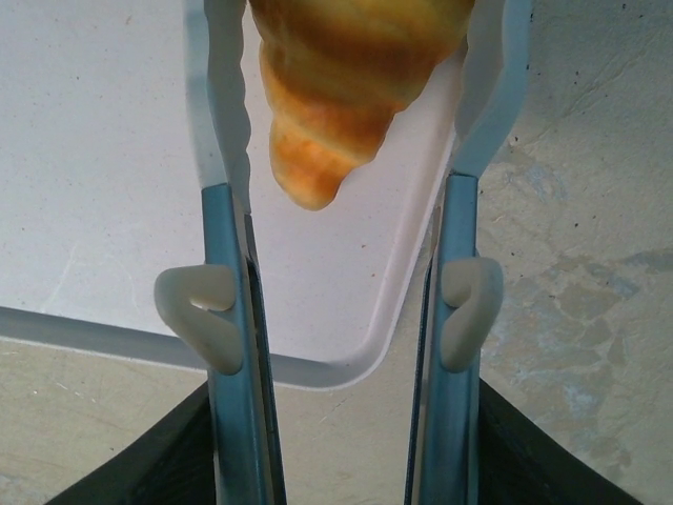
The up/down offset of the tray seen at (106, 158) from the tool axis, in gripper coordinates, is 2.6 cm up.
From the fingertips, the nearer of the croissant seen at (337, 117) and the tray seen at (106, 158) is the croissant.
